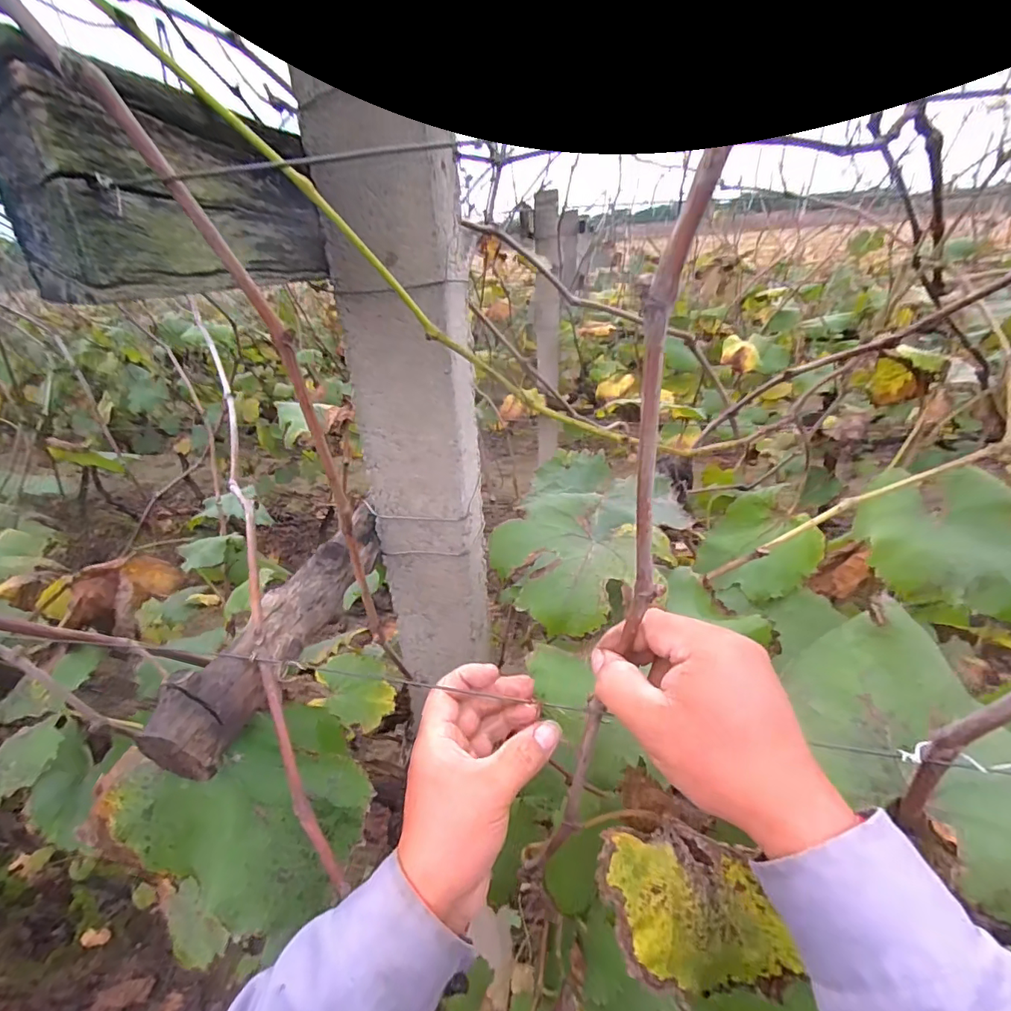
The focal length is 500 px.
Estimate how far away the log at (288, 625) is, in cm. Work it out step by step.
Edges: (368, 502), (159, 767)
True size ≈ 29.1 cm
Size in pixels = √((368 − 159)² + (767 − 502)²) = 337 px
Distance from the camera = focal length × true size ÷ size in pixels = 500 × 29.1 ÷ 337 = 43.2 cm
